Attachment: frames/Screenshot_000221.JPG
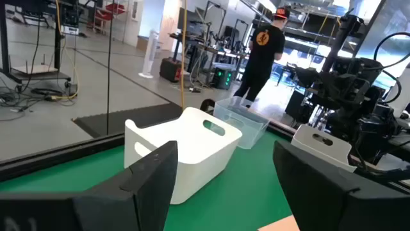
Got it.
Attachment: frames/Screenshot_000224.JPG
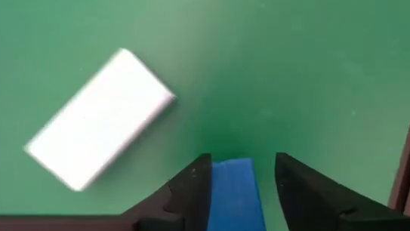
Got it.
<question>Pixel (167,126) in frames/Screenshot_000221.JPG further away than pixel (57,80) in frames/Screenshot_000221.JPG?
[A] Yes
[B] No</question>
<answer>B</answer>
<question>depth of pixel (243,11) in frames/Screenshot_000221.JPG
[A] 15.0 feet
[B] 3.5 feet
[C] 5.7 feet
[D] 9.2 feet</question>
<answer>A</answer>
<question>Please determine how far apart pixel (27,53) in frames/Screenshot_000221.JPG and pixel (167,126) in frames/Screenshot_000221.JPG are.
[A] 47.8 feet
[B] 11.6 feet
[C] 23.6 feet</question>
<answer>B</answer>
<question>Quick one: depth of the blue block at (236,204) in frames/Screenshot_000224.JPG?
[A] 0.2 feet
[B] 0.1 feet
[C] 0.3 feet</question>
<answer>C</answer>
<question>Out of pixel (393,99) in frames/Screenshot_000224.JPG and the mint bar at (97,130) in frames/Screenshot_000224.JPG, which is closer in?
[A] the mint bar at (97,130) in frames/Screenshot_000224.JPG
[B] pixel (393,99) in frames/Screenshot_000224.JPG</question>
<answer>A</answer>
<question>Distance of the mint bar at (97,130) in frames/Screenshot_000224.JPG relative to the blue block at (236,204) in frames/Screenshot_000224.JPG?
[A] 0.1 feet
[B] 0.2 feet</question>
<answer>B</answer>
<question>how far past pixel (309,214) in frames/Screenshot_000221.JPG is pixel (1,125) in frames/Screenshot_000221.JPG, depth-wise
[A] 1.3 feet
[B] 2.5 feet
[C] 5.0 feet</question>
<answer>C</answer>
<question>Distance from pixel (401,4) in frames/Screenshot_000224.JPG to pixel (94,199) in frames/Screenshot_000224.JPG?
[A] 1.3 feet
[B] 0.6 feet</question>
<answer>B</answer>
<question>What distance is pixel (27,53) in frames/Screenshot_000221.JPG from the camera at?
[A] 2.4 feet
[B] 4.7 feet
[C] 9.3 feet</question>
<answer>C</answer>
